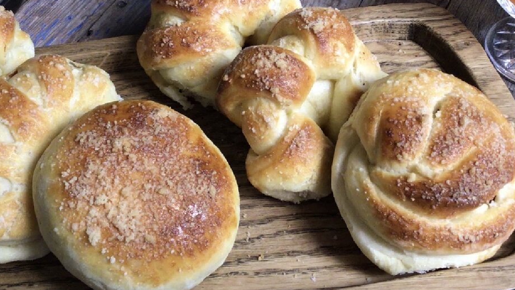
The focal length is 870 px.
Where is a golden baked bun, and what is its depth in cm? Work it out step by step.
Position in the image: (137, 201)
Endpoints: (52, 143), (222, 260)
Size in pixels = √((222 − 52)² + (260 − 143)²) = 206 px
True size ≈ 9.8 cm
Distance = focal length × true size ÷ size in pixels = 870 × 9.8 ÷ 206 = 41.4 cm
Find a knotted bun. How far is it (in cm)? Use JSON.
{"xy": [9, 154], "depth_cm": 42.9}
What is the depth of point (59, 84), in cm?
45.1
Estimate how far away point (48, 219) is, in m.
0.411
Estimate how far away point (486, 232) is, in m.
0.405
